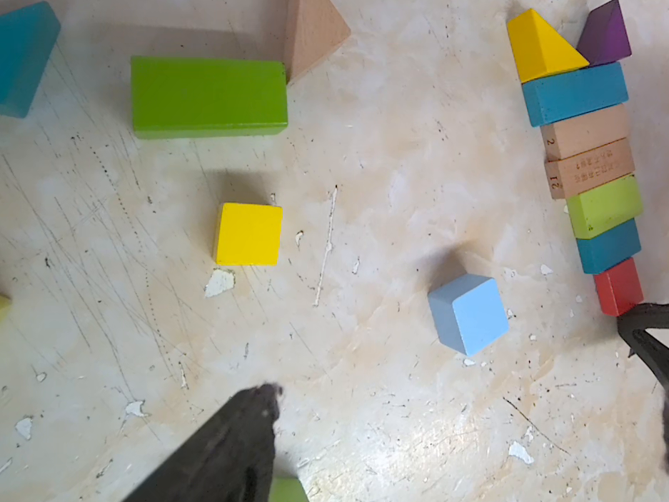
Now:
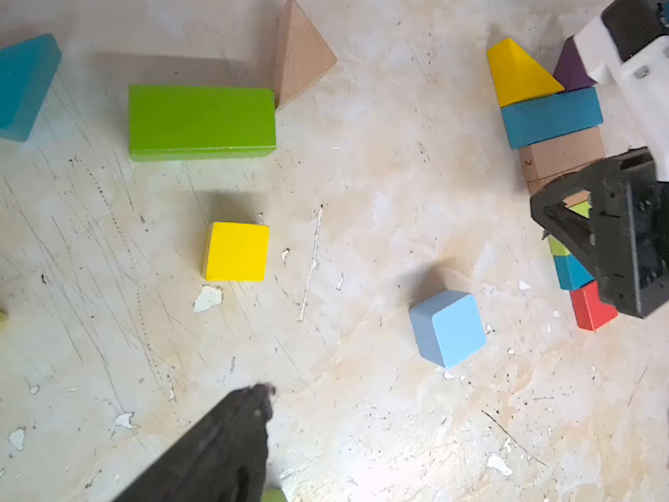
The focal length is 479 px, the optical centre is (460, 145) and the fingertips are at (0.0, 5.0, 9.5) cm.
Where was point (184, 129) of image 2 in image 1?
[191, 105]
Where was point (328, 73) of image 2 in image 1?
[341, 47]
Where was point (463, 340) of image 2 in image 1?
[485, 328]
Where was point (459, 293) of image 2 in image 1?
[480, 277]
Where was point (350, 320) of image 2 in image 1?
[367, 305]
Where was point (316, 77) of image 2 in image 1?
[329, 50]
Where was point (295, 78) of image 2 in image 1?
[307, 52]
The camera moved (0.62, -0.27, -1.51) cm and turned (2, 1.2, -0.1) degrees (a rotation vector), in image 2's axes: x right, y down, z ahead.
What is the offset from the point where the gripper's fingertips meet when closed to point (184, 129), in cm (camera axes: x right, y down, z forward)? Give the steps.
Same point in image 1: (191, 105)
Lens distortion: small
Without the rotation = (191, 105) rotated by (-2, -1.2, 0.1) degrees = (178, 121)
Disparity in y = 121 − 129 = -8 px, too small to triangulate
Depth by eye ≈ 21.5 cm
Right of the camera = (x − centre x) × depth ÷ focal length = (184 − 460) × 21.5 ÷ 479 = -12.4 cm
Down from the camera = (y − centre y) × depth ÷ focal length = (129 − 145) × 21.5 ÷ 479 = -0.7 cm
Offset = (right, down, depth) − fingertips = (-12.4, -0.7, 21.5) − (0.0, 5.0, 9.5) = (-12.4, -5.7, 12.0) cm
Between the fingers? no
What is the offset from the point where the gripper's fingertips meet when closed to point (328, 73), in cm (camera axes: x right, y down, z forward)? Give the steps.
Same point in image 1: (341, 47)
Lens distortion: small
Without the rotation = (341, 47) rotated by (-2, -1.2, 0.1) degrees = (331, 64)
Disparity in y = 64 − 73 = -9 px, too small to triangulate
Depth by eye ≈ 28.5 cm
Right of the camera ≈ -7.8 cm
Down from the camera ≈ -4.0 cm
Offset = (right, down, depth) − fingertips = (-7.8, -4.0, 28.5) − (0.0, 5.0, 9.5) = (-7.8, -9.0, 19.0) cm
Between the fingers? no
